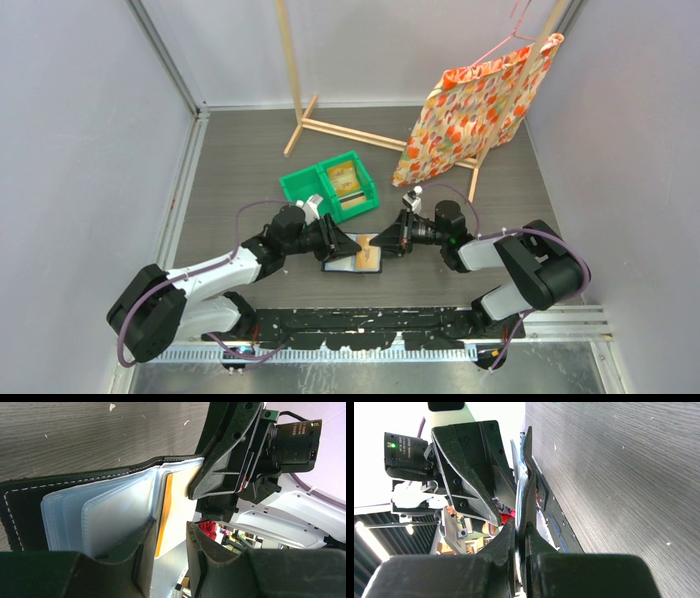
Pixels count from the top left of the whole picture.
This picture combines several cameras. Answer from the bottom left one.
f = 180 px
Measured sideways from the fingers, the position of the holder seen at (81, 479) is 46mm left.
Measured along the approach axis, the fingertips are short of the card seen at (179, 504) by 20mm.
